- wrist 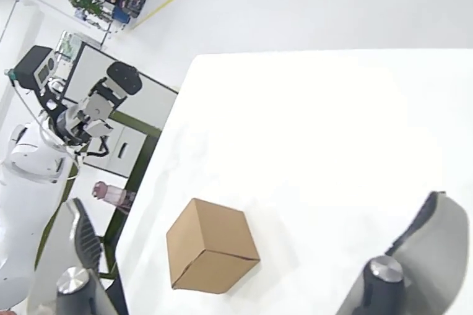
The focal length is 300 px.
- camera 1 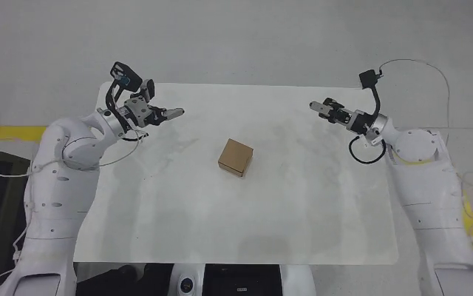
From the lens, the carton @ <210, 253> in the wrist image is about 13 in away.
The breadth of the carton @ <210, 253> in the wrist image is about 5 in.
